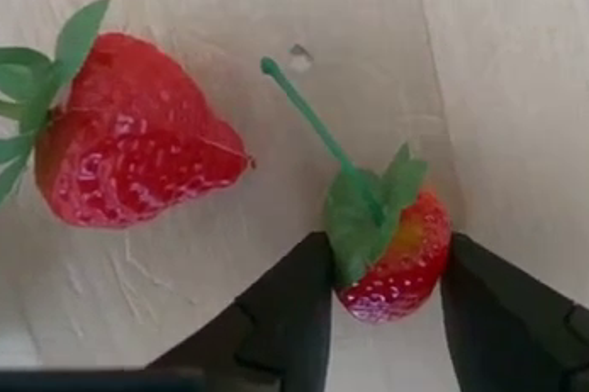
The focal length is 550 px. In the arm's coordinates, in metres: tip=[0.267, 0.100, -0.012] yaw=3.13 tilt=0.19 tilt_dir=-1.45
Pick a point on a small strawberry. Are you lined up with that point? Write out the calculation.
Small strawberry: at (389, 257)
Spot straight below the gripper: (391, 259)
Offset right in the picture ≈ -0.002 m
Offset up in the picture ≈ 0.006 m
Picture right, in the arm's axes = (cos(yaw), sin(yaw)) = (cos(3.13), sin(3.13)) = (-1.000, 0.012)
Picture up, in the arm's axes = (-sin(yaw), cos(yaw)) = (-0.012, -1.000)
Move = offset right × picture right + offset up × picture up = -0.002 × (-1.000, 0.012) + 0.006 × (-0.012, -1.000) = (0.002, -0.006) m
Goal = tip + move = (0.267, 0.100) + (0.002, -0.006) = (0.269, 0.094) m
Distance to move = √(0.002² + (-0.006)²) = 0.006 m
Lined up (within 0.02 m)? 0.006 < 0.02, so yes
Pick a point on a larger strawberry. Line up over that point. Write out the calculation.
Larger strawberry: at (129, 131)
Spot straight below the gripper: (391, 259)
Offset right in the picture ≈ -0.040 m
Offset up in the picture ≈ 0.028 m
Picture right, in the arm's axes = (cos(yaw), sin(yaw)) = (cos(3.13), sin(3.13)) = (-1.000, 0.012)
Picture up, in the arm's axes = (-sin(yaw), cos(yaw)) = (-0.012, -1.000)
Move = offset right × picture right + offset up × picture up = -0.040 × (-1.000, 0.012) + 0.028 × (-0.012, -1.000) = (0.040, -0.028) m
Goal = tip + move = (0.267, 0.100) + (0.040, -0.028) = (0.307, 0.072) m
Distance to move = √(0.040² + (-0.028)²) = 0.049 m
Lined up before moving (within 0.02 m)? 0.049 ≥ 0.02, so no
